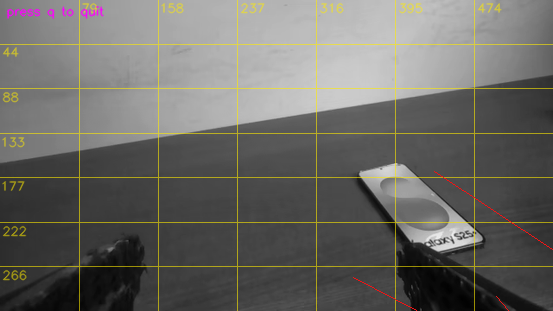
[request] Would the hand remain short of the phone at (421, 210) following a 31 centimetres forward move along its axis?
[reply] no
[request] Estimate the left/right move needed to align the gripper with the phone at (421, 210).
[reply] right 17.3 centimetres
